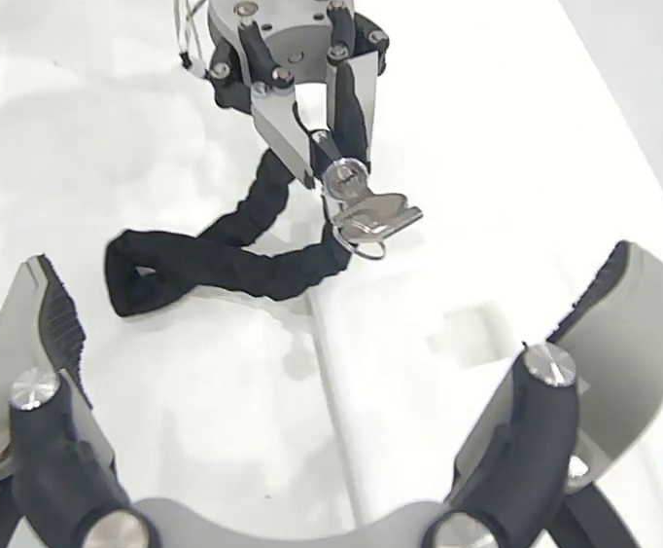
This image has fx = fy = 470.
Prompt: Camera-to-surface at (481, 249) range?
A: 8.1cm
B: 35.2cm
C: 16.8cm
D: 3.9cm
Response: B

Prompt: what depth is the surface at (349, 526) at
A: 58.1cm
B: 32.6cm
C: 103.5cm
D: 18.3cm
Response: B

Prompt: In terms of distance from the camera, does the surface at (187, 522) exceed the surface at (528, 213)?
A: Yes
B: No
Response: B

Prompt: Depth of the surface at (611, 44) from the viewer?
A: 130.4cm
B: 74.7cm
Response: A

Prompt: At what distance from the camera does the surface at (377, 211) appear?
A: 44.0cm
B: 21.1cm
Response: B

Prompt: What is the direct line distance between the surface at (349, 526) and the surface at (481, 249)?
A: 40.8cm
B: 77.3cm
C: 21.5cm
Response: C

Prompt: Are the camera and the surface at (436, 383) more than 63cm apart?
A: Yes
B: No
Response: B

